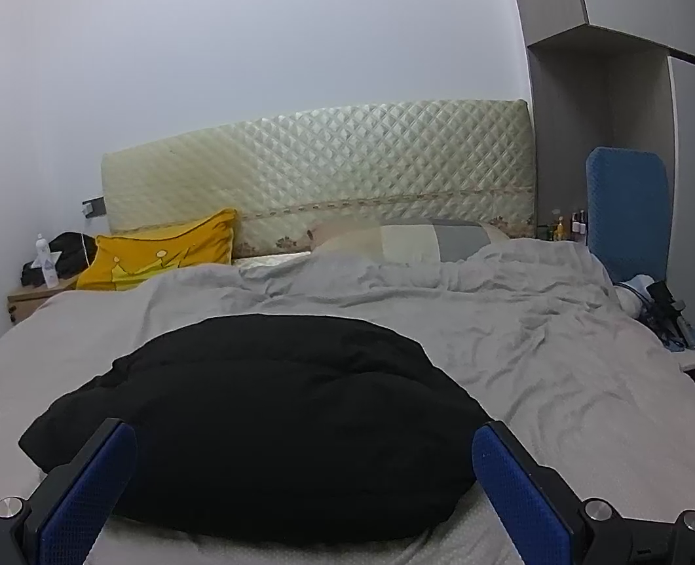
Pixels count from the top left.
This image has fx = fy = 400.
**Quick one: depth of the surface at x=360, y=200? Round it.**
5 feet.

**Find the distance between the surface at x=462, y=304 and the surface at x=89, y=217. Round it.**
6 feet.

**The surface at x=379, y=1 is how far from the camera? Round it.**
4 feet.

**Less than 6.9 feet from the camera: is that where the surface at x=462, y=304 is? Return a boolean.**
True

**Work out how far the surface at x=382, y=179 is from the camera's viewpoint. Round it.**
5 feet.

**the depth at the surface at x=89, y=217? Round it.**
5 feet.

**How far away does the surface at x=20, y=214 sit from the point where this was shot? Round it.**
5 feet.

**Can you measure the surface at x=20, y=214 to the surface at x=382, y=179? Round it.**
6 feet.

